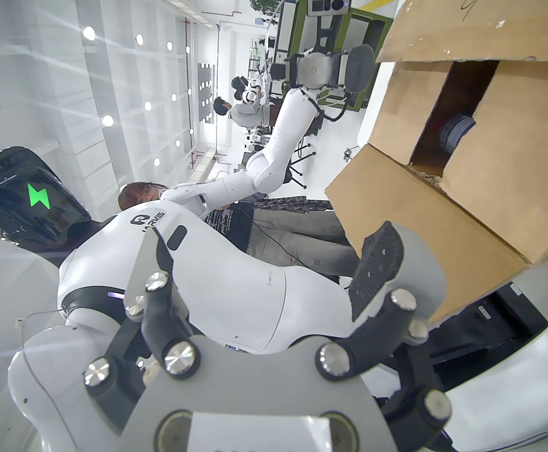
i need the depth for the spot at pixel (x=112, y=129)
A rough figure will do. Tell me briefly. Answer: Maybe 4.4m.
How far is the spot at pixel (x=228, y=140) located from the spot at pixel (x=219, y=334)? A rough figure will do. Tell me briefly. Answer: Around 6.3m, point to point.
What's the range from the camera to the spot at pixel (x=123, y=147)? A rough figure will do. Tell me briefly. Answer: About 4.6m from the camera.
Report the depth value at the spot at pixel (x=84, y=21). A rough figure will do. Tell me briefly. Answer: It's roughly 3.3m from the lens.
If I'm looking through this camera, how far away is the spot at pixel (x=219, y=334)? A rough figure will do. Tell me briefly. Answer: The camera is 0.4m from the spot at pixel (x=219, y=334).
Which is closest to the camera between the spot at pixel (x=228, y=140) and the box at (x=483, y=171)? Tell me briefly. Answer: The box at (x=483, y=171) is nearer.
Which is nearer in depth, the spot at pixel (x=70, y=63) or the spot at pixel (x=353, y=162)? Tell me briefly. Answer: The spot at pixel (x=353, y=162), I think.
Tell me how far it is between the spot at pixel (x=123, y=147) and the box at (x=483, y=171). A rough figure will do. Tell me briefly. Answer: Estimated: 5.9m.
